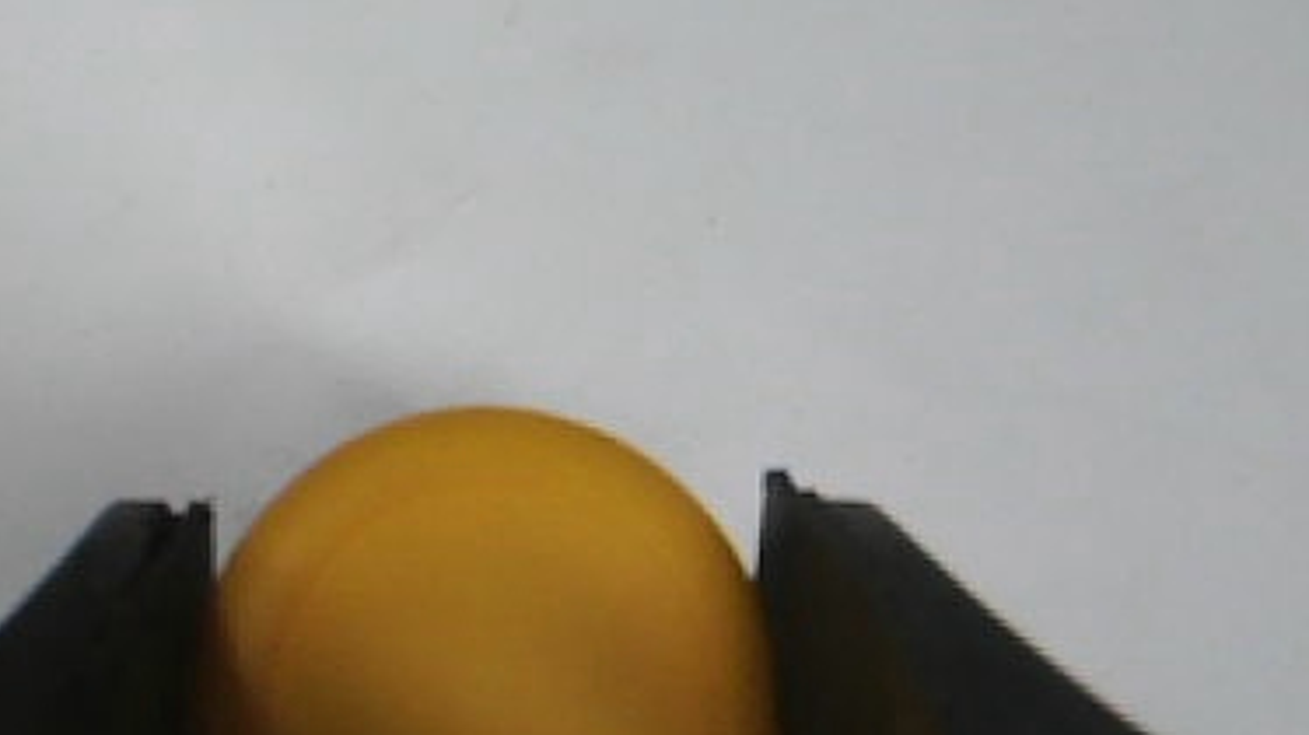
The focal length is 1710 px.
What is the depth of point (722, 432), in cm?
19.3
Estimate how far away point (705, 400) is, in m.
0.194
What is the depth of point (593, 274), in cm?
19.5
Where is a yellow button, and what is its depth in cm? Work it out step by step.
Position in the image: (488, 722)
Opposite edges: (201, 721), (771, 721)
Size in pixels = 771 - 201 = 570 px
Physical size ≈ 3.8 cm
Depth = focal length × physical size / size in pixels = 1710 × 3.8 / 570 = 11.4 cm
